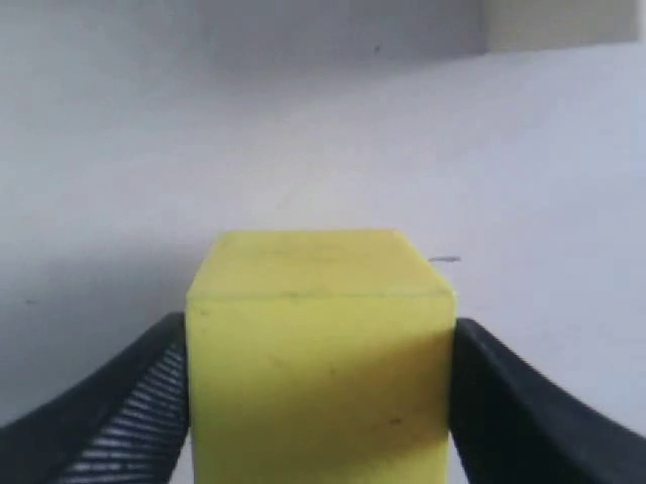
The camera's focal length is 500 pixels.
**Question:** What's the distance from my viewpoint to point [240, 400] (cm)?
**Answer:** 11.0

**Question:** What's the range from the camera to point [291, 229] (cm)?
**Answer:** 19.6

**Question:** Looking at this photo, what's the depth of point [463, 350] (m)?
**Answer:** 0.104

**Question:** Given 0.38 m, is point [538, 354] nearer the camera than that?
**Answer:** yes

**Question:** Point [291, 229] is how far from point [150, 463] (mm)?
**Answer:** 115

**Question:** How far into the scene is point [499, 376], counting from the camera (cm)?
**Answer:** 8.9

